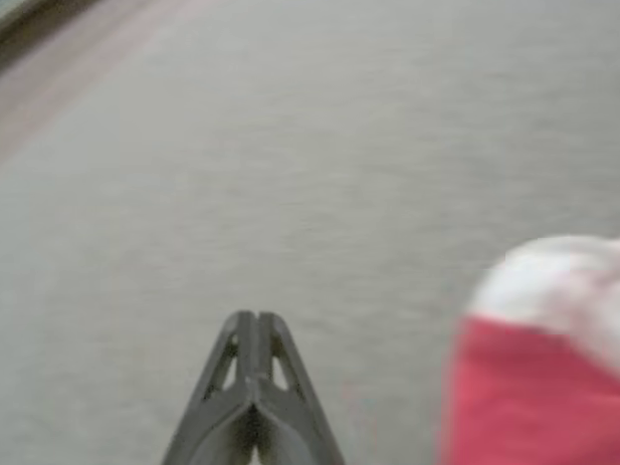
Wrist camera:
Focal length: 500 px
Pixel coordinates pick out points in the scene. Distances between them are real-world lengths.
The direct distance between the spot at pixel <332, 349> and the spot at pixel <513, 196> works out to 8 centimeters.
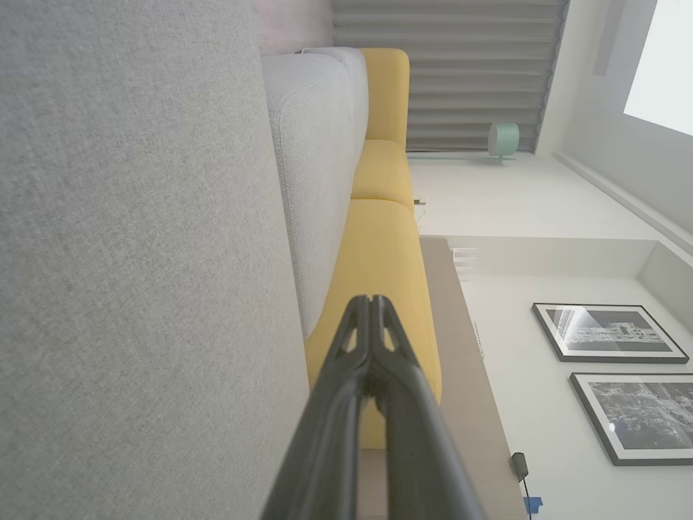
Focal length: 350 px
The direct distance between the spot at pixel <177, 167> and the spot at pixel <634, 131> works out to 335 centimeters.
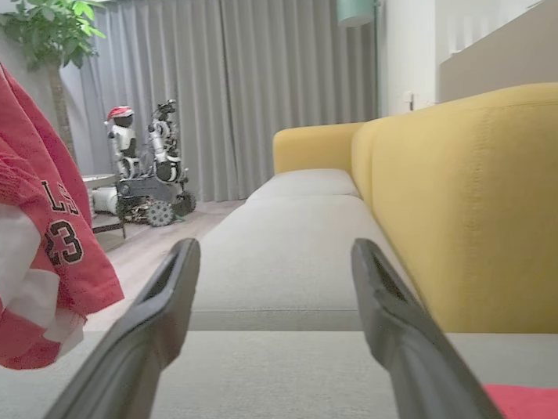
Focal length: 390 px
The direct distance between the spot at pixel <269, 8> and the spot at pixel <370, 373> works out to 384 centimeters.
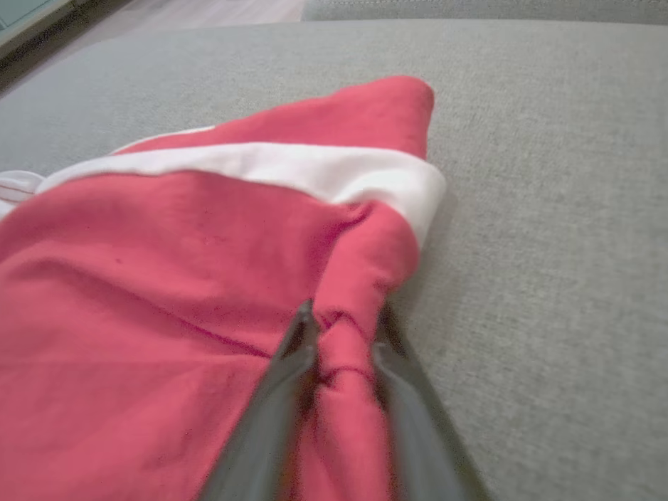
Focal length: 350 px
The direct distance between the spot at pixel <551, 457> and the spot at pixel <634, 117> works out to 17 centimeters.
